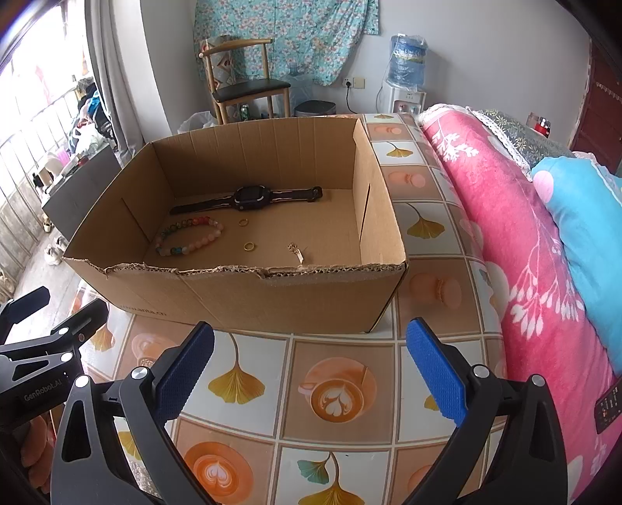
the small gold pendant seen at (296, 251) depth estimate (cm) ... 26.6
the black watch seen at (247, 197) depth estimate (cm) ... 30.8
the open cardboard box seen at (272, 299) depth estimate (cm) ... 15.2
